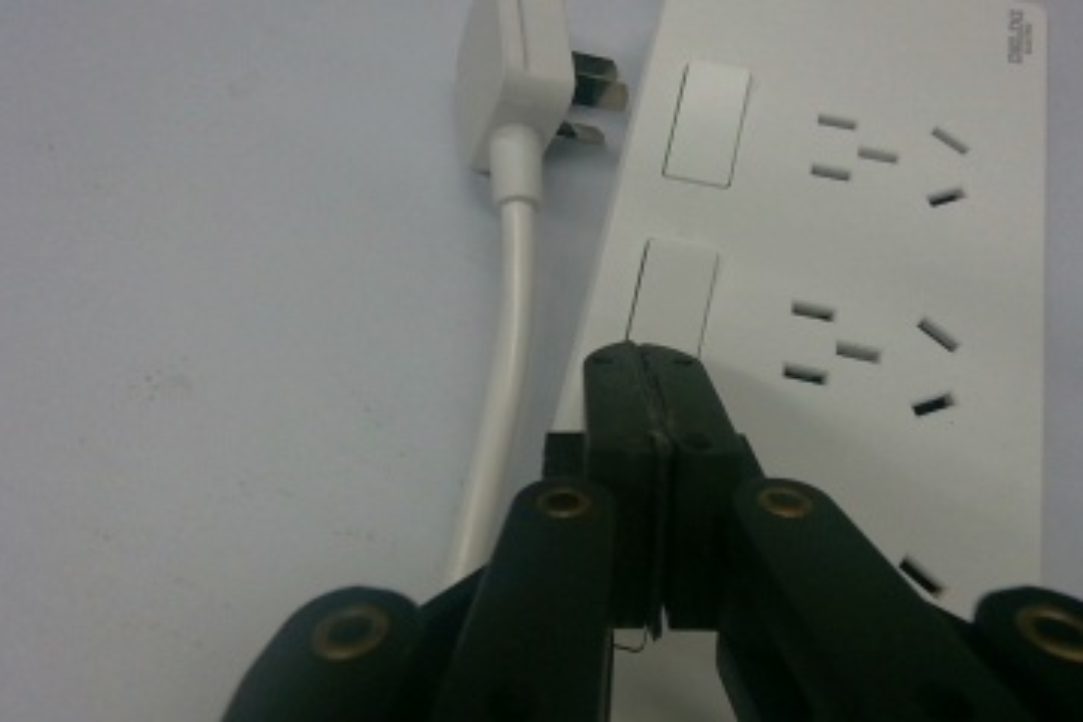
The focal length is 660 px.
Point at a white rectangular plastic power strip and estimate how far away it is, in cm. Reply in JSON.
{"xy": [825, 248], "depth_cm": 12.8}
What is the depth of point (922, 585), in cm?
11.1
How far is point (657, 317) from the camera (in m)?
0.124
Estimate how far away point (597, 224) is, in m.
0.160
